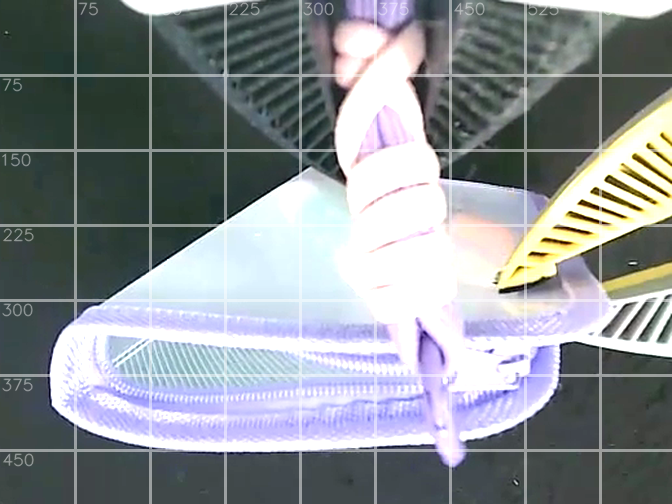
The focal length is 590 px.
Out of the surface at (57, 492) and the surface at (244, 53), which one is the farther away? the surface at (57, 492)
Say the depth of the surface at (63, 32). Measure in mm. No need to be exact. 339 mm
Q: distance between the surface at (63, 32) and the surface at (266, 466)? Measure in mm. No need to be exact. 280 mm
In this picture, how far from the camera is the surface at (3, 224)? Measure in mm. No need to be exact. 361 mm
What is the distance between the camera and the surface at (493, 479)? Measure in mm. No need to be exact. 342 mm
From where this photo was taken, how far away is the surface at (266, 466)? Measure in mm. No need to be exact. 360 mm
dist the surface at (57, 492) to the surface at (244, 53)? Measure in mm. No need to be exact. 384 mm
